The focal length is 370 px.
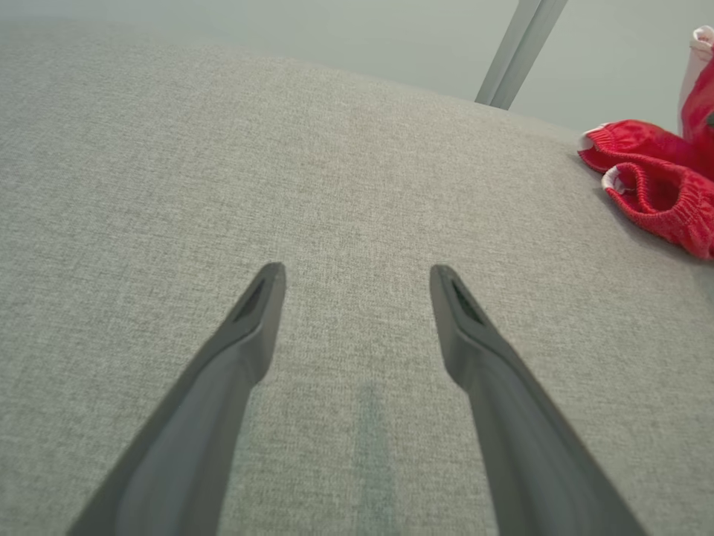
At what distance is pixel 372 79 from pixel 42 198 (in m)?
0.31

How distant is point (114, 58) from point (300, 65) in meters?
0.16

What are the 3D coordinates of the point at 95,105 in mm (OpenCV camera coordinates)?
(-169, -105, 218)

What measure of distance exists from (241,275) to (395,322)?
7.3cm

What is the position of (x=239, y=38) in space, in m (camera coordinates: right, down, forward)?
(-0.206, -0.404, 0.603)

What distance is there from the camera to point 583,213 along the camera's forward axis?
0.26m

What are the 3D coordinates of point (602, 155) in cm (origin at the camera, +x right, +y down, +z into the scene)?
(19.9, -9.1, 29.1)

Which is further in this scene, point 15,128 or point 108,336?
point 15,128

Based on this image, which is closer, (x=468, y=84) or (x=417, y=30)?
(x=417, y=30)

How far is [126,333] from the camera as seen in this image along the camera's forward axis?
0.14m

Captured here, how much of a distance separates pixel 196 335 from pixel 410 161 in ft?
0.59

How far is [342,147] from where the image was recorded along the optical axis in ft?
0.79

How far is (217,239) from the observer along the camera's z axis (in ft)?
0.56

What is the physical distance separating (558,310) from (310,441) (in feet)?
0.47

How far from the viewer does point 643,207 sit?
9.84 inches

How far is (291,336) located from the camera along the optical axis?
15.0 centimetres

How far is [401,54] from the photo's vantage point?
61.9 centimetres

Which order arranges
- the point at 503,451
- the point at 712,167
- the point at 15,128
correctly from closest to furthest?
the point at 503,451 < the point at 15,128 < the point at 712,167

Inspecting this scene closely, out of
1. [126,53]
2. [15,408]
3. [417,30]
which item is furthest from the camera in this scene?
[417,30]

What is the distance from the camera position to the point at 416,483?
13.1 cm

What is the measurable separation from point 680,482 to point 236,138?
284 mm

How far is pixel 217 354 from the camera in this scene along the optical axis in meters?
0.07
